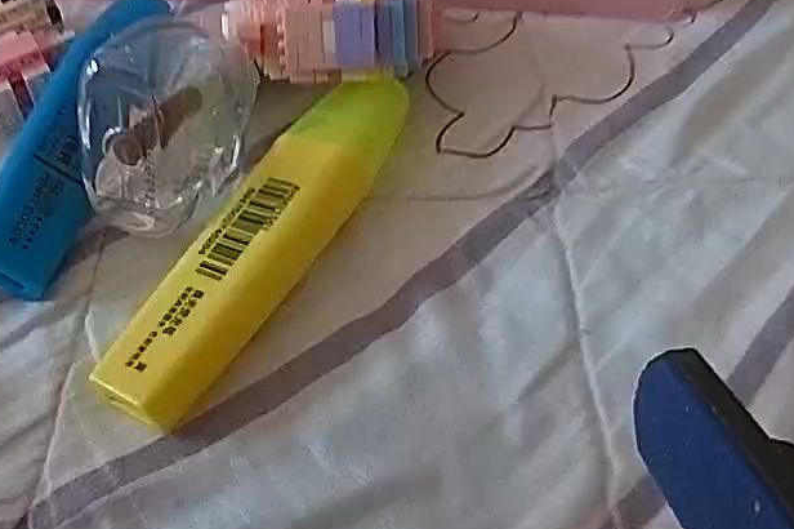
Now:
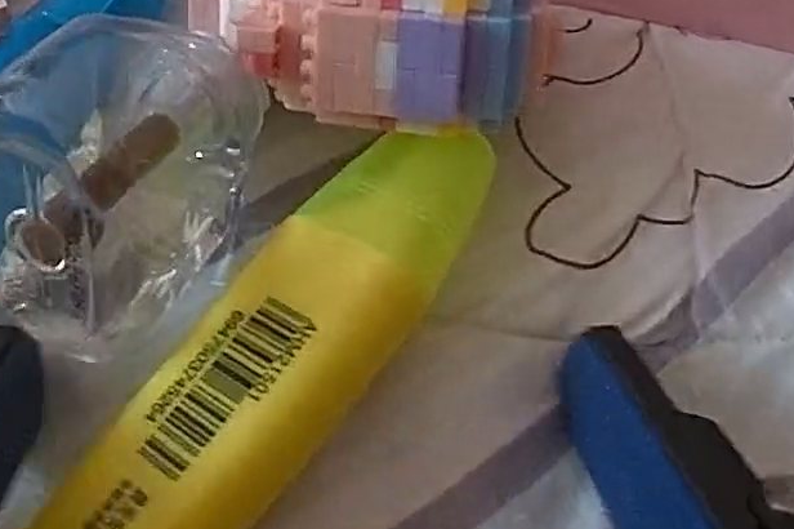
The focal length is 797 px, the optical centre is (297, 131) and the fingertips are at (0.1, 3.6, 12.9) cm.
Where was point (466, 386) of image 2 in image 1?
[400, 232]
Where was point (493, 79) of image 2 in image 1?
[396, 38]
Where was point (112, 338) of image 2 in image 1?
[170, 223]
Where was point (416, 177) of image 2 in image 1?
[357, 108]
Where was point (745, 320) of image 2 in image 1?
[593, 179]
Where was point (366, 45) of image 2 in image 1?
[315, 24]
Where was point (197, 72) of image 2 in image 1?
[212, 60]
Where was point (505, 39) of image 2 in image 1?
[401, 13]
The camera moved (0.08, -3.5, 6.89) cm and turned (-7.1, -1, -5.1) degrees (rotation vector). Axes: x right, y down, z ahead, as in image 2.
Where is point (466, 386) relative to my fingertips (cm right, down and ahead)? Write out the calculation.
Same point in image 1: (400, 232)
Lens distortion: large, but it mostly cancels out here
With the camera's turn undone = (400, 232) rotated by (7.1, 1, 5.1) degrees = (408, 142)
Disparity in y = 142 - 386 = -244 px
Pixels from centre = 142 - 131 = 11 px
Depth = (focal length · move down - pixels from centre · move ahead) / disparity = (797 · (-3.5) - 11 · 6.89) / (-244) = (-2789.5 - 75.79) / (-244) = -2865.29 / (-244) = 11.7 cm
Right of the camera ≈ 2.6 cm
Down from the camera ≈ 4.0 cm
From the fingertips = (right, down, depth) - fingertips = (2.6, 4.0, 11.7) - (0.1, 3.6, 12.9) = (2.5, 0.4, -1.2) cm
Would closing now pinch that exact spot? maybe
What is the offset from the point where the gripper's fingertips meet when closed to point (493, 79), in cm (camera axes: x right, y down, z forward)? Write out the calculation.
Same point in image 1: (396, 38)
Lens distortion: small
With the camera's turn undone = (396, 38) rotated by (7.1, 1, 5.1) degrees = (425, -54)
Disparity in y = -54 - 79 = -133 px
Pixels from centre = -54 - 131 = -185 px
Depth = (focal length · move down - pixels from centre · move ahead) / disparity = (797 · (-3.5) - (-185) · 6.89) / (-133) = (-2789.5 - (-1274.65)) / (-133) = -1514.85 / (-133) = 11.4 cm
Right of the camera = (x - centre x) · depth / focal length = (493 - 297) · 11.4 / 797 = 2.8 cm
Down from the camera = (y - centre y) · depth / focal length = (79 - 131) · 11.4 / 797 = -0.7 cm
From the fingertips = (right, down, depth) - fingertips = (2.8, -0.7, 11.4) - (0.1, 3.6, 12.9) = (2.7, -4.3, -1.5) cm
Would closing now pinch that exact spot? no
